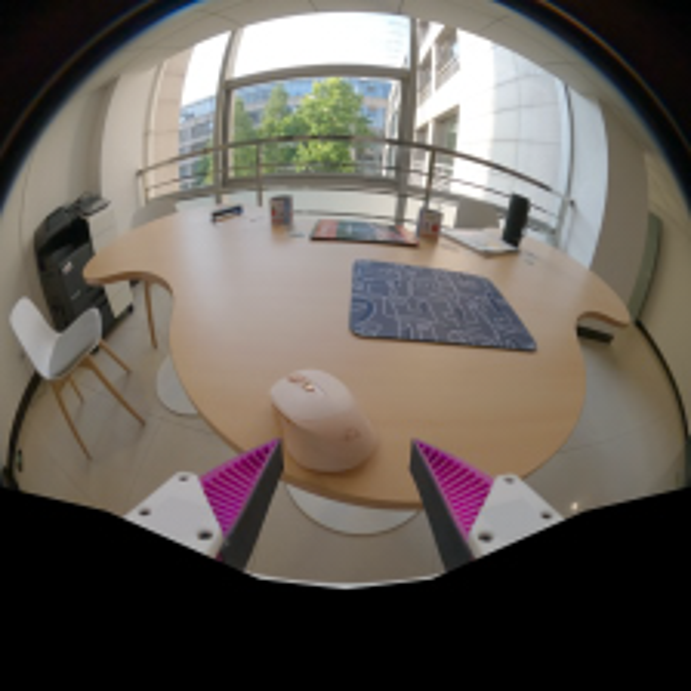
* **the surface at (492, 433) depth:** 23.8 cm
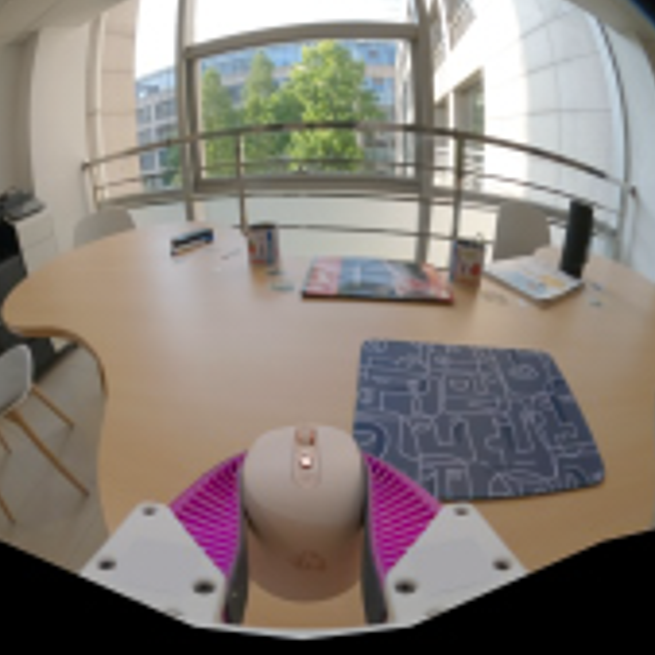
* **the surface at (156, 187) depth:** 215.9 cm
